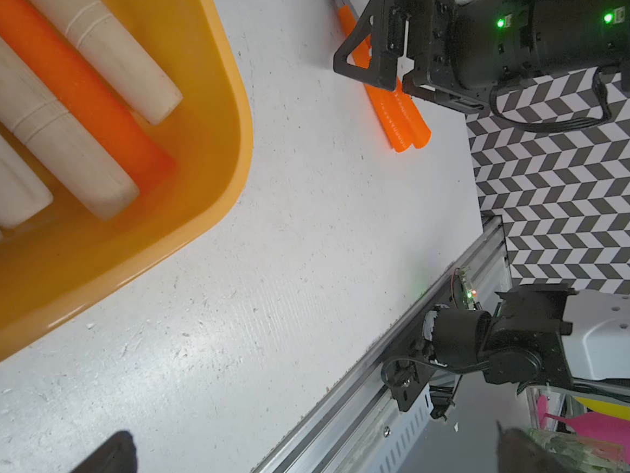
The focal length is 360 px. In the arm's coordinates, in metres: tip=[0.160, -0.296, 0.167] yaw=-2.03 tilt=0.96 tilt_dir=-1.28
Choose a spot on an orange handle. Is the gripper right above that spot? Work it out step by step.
Orange handle: at (23, 27)
Where the gripper would land: (94, 351)
Error right in the image ≈ -0.048 m
Error up in the image ≈ 0.136 m
Image right, in the arm's axes = (cos(yaw), sin(yaw)) = (cos(-2.03), sin(-2.03)) = (-0.443, -0.896)
Image up, in the arm's axes = (-sin(yaw), cos(yaw)) = (0.896, -0.443)
Move = error right * image right + error up * image up = -0.048 * (-0.443, -0.896) + 0.136 * (0.896, -0.443) = (0.143, -0.017) m
Goal = tip + move = (0.160, -0.296) + (0.143, -0.017) = (0.303, -0.313) m
Distance to move = sqrt(0.143^2 + (-0.017)^2) = 0.144 m
Lined up (within 0.02 m)? 0.144 >= 0.02, so no
